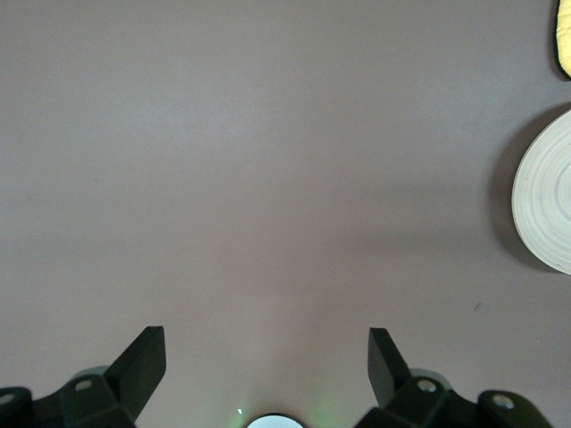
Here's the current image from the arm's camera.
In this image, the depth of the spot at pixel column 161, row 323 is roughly 68.6cm.
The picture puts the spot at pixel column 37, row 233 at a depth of 66.0cm.
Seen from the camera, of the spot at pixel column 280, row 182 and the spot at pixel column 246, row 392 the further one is the spot at pixel column 246, row 392.
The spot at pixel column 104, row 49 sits 58.6cm from the camera.
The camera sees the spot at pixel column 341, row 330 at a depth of 66.9cm.
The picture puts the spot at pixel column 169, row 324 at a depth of 68.5cm.
